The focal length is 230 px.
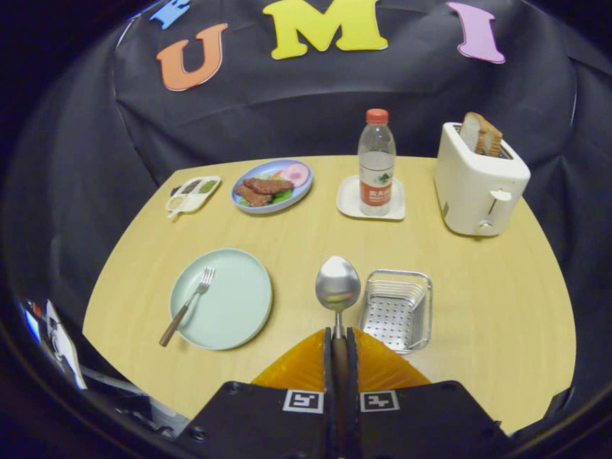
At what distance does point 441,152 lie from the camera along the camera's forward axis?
39.0cm

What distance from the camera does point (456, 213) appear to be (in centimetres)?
32.9

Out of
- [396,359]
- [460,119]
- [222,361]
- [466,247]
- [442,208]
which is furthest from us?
[460,119]

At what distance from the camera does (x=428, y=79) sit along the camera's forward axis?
439 millimetres

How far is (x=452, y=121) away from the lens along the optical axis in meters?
0.515

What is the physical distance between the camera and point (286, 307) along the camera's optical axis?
13.18 inches

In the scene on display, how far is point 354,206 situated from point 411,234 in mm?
136

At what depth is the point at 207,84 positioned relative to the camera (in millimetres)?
585

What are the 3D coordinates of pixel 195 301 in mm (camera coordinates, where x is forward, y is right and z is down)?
(365, -207, 147)

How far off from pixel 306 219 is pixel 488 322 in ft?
1.315

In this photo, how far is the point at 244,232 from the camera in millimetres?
476

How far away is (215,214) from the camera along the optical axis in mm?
542

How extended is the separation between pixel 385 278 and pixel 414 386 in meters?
0.289

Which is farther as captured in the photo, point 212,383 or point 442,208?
point 442,208

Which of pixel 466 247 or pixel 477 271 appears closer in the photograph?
pixel 477 271

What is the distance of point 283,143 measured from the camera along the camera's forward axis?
0.735 meters

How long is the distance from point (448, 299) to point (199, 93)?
98.0 cm

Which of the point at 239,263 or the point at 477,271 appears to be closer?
the point at 477,271

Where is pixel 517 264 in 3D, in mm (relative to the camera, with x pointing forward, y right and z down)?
(277, 378, 74)

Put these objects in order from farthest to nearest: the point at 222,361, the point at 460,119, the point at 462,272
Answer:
the point at 460,119 > the point at 462,272 > the point at 222,361

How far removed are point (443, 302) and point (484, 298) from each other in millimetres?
76

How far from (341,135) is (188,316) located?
69.3 cm

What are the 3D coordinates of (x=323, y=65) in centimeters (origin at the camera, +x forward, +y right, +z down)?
(49.4, 2.3, -54.8)
